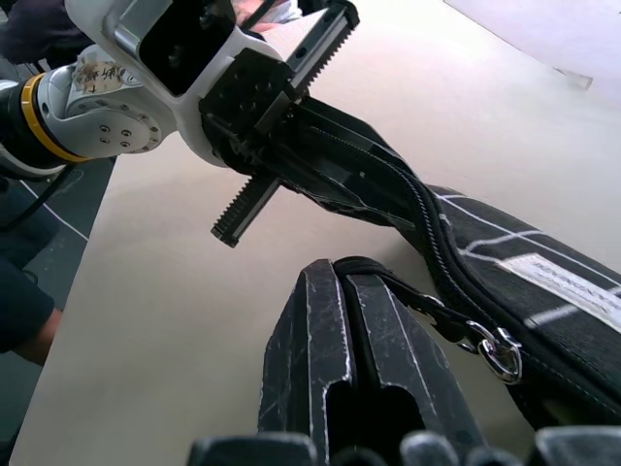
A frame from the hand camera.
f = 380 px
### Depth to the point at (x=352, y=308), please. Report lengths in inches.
2.9 in

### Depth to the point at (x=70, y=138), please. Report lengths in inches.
9.0 in

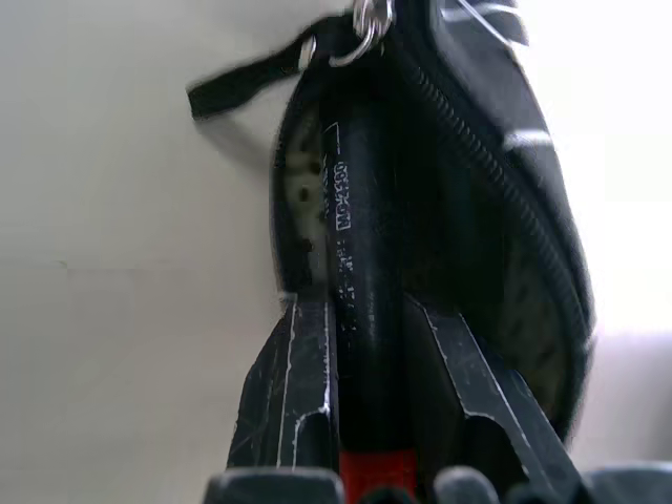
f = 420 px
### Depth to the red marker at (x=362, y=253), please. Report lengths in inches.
3.6 in

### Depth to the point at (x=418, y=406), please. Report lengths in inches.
3.0 in

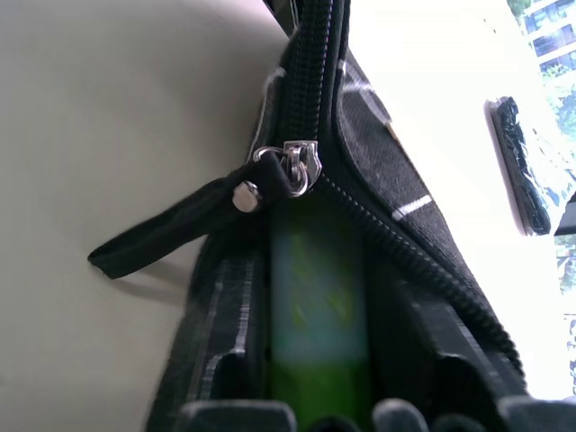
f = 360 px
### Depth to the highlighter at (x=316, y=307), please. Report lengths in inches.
2.8 in

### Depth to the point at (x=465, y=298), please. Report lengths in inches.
2.6 in

